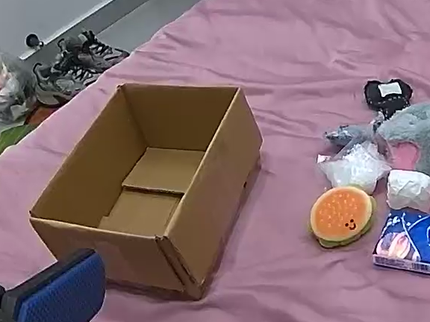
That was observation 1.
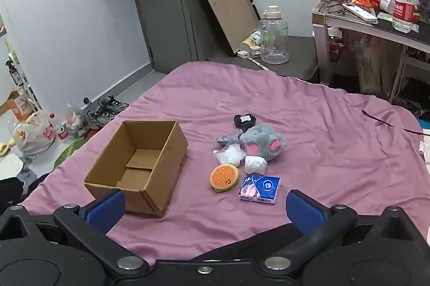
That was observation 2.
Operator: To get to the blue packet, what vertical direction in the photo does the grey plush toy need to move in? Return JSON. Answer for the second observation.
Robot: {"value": "down"}
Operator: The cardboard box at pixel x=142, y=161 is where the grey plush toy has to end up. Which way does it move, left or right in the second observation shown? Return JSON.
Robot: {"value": "left"}
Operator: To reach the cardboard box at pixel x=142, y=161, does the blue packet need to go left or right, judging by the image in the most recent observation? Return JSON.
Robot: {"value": "left"}
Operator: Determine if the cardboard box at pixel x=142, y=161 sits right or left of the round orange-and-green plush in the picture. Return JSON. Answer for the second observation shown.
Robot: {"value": "left"}
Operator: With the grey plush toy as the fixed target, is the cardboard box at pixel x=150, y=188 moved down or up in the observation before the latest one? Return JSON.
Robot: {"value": "up"}
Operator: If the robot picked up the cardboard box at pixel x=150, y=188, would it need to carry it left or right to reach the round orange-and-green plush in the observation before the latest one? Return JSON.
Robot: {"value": "right"}
